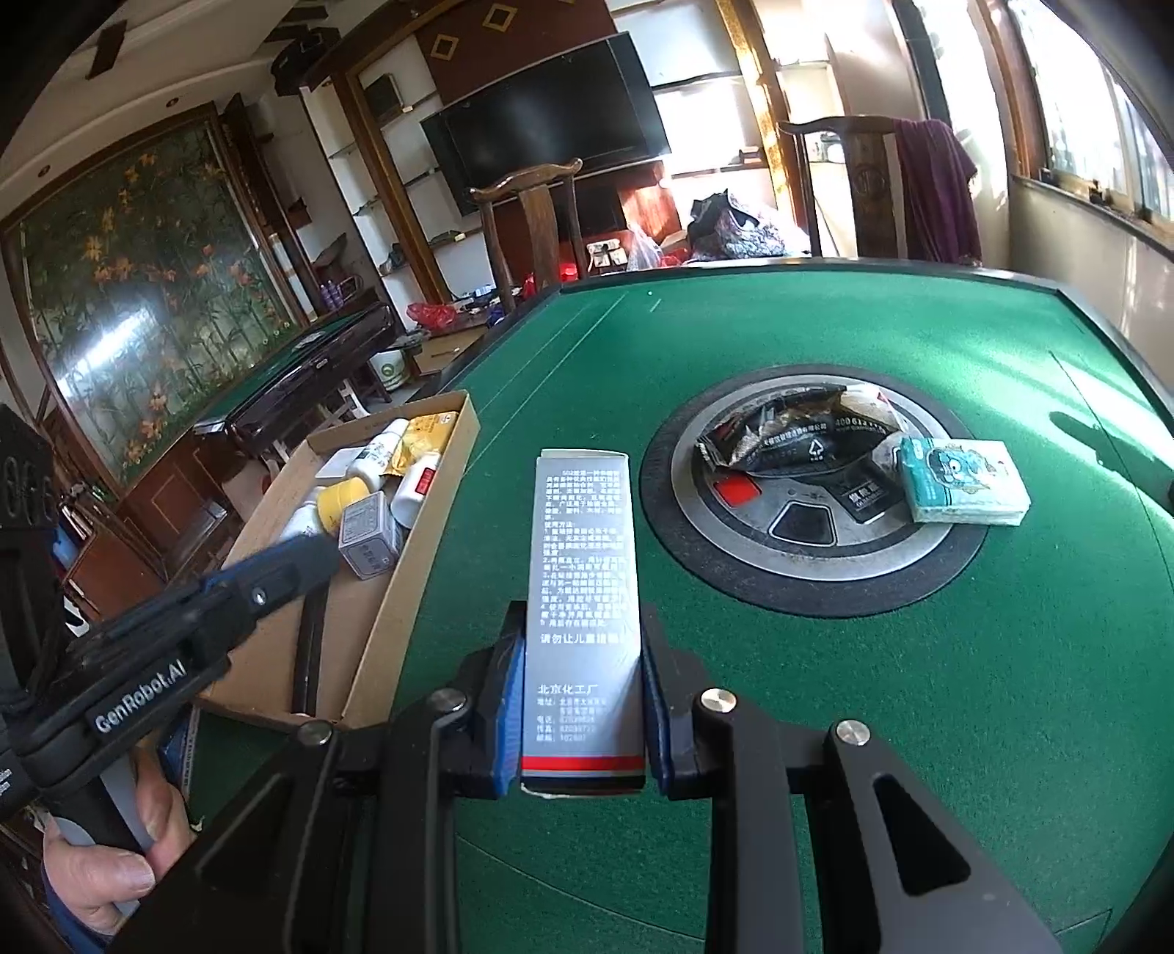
Measure the width of the tall grey printed carton from the image.
[a] 1 centimeter [b] 3 centimeters [c] 11 centimeters [d] 5 centimeters
Answer:
[b]
Is the tissue pack nearer the camera than the box, or is it the reverse?
[a] the box [b] the tissue pack
Answer:
[b]
Report the depth value at the tall grey printed carton.
[a] 11 centimeters [b] 16 centimeters
Answer:
[a]
